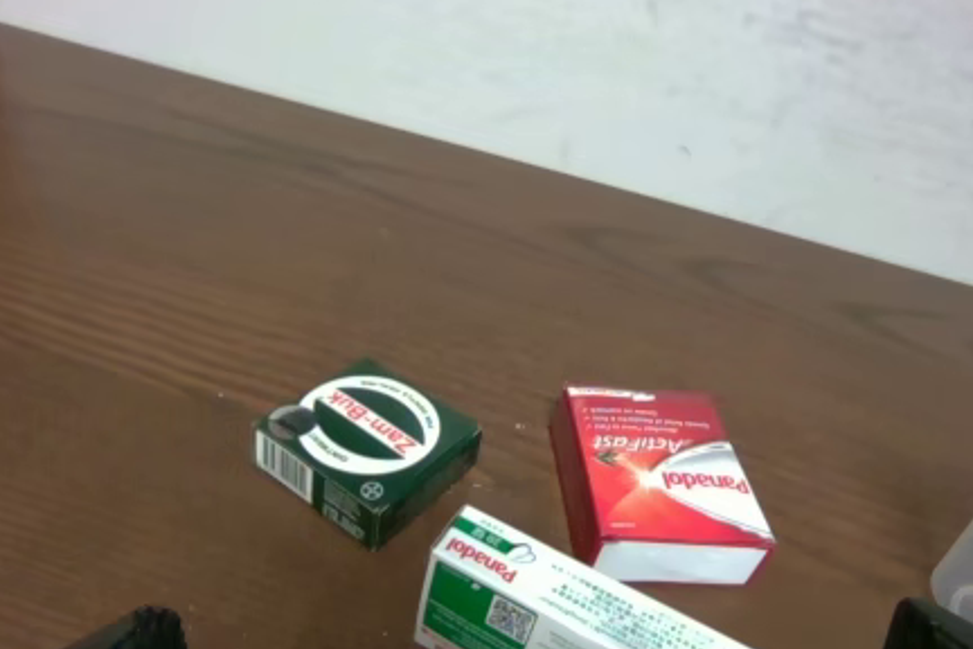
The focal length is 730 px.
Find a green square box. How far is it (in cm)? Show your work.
Location: (370, 447)
Endpoints: (305, 396), (435, 496)
Apparent size = √((435 − 305)² + (496 − 396)²) = 164 px
True size ≈ 6.5 cm
Depth = focal length × true size ÷ apparent size = 730 × 6.5 ÷ 164 = 28.9 cm
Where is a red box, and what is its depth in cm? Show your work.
Location: (665, 517)
Endpoints: (562, 482), (751, 487)
Apparent size = √((751 − 562)² + (487 − 482)²) = 189 px
True size ≈ 7.7 cm
Depth = focal length × true size ÷ apparent size = 730 × 7.7 ÷ 189 = 29.7 cm
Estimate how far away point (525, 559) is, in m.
0.22
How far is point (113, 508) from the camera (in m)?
0.27
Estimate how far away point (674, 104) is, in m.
0.54
